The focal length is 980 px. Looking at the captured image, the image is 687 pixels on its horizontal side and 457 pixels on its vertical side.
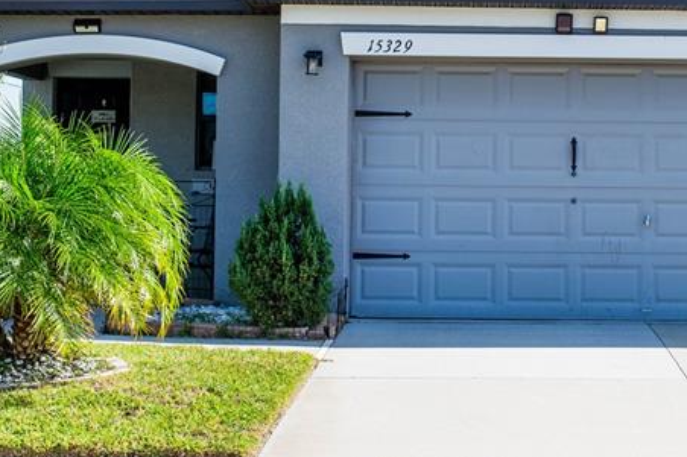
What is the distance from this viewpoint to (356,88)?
9506 mm

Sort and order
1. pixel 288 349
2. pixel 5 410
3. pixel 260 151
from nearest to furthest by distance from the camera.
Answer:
1. pixel 5 410
2. pixel 288 349
3. pixel 260 151

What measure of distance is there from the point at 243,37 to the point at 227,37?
17 centimetres

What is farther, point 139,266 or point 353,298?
point 353,298

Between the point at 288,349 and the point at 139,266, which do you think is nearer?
the point at 139,266

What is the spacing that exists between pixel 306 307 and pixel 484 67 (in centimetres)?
283

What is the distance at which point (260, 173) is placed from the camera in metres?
9.95

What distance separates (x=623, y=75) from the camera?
9.19m

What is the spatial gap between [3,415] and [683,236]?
602 centimetres

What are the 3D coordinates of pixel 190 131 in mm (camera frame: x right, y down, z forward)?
(-1829, -1207, 12393)

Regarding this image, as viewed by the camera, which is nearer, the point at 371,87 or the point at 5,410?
the point at 5,410

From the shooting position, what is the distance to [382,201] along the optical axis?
9.57 meters

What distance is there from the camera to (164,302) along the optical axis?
7.10 m

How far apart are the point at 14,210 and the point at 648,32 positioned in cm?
569

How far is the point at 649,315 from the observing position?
925cm

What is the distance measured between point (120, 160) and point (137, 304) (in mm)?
955

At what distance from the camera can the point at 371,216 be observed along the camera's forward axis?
31.5ft

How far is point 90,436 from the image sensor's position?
19.3 ft

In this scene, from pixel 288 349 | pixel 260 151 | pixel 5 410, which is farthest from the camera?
pixel 260 151

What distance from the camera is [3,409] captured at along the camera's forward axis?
6.42 meters

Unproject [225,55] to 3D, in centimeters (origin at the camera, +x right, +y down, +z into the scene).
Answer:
(-115, -172, 990)

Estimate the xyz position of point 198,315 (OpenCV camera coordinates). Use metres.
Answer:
(-1.27, 0.76, 9.34)

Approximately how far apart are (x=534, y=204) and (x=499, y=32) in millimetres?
1686
